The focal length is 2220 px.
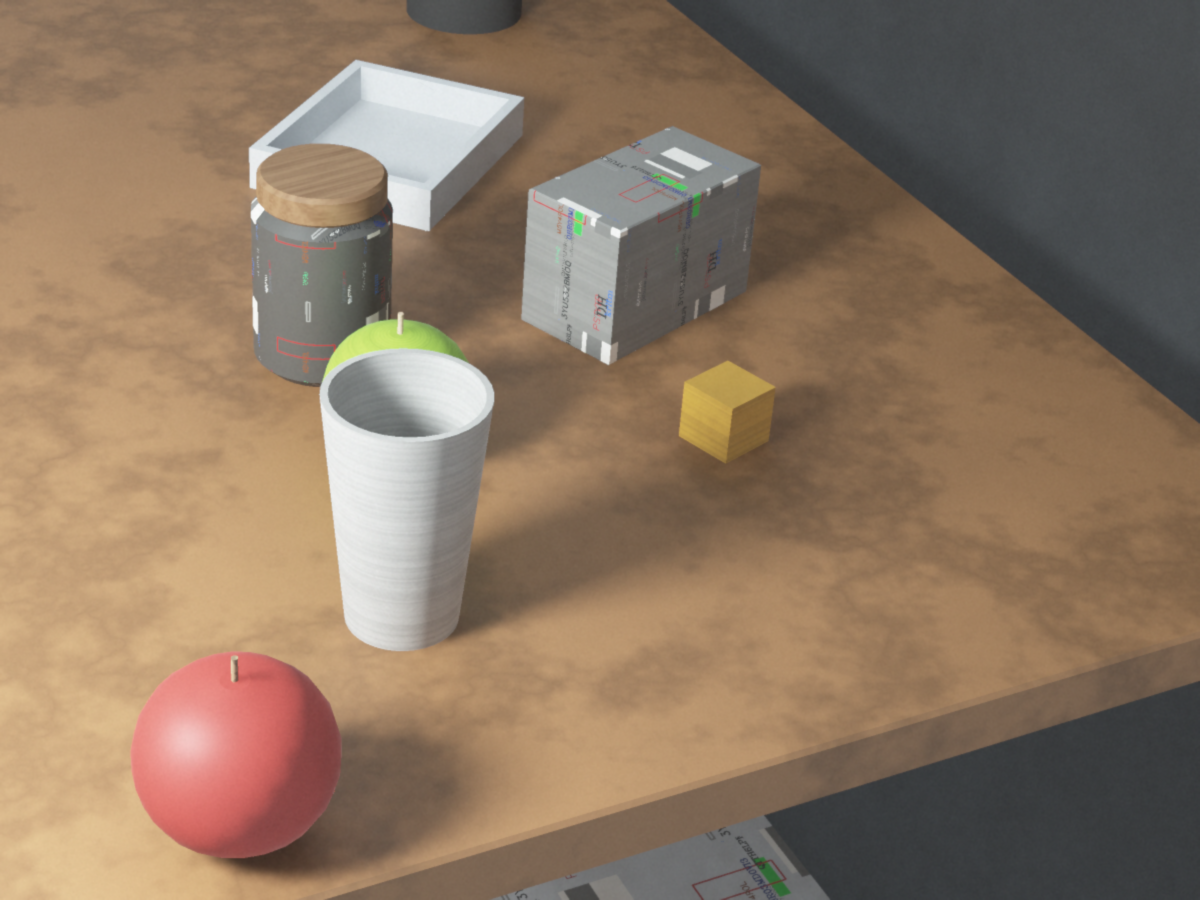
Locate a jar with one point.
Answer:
(318, 255)

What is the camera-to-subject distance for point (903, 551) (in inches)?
39.17

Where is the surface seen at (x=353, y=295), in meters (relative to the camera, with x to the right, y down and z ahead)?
(-0.116, -0.073, 1.045)

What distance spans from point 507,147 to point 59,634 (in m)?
0.498

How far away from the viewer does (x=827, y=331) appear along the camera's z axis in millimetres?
1153

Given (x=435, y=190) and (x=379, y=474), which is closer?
(x=379, y=474)

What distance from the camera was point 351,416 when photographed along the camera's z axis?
2.943 feet

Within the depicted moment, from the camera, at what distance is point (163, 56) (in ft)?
4.525

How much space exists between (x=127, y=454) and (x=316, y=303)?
4.42 inches

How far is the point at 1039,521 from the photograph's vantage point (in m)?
1.022

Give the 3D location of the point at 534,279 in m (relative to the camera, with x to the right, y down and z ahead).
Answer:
(-0.033, -0.086, 1.122)

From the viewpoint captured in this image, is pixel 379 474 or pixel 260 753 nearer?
pixel 260 753

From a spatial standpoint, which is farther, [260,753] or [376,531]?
[376,531]

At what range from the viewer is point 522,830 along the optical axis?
2.721 feet

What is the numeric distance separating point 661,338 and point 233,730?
0.428m

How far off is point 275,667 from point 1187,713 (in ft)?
2.214

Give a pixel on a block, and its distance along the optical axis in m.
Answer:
(726,411), 1.031 m

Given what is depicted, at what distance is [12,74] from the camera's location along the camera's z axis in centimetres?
134.3

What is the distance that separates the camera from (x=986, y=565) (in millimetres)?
990
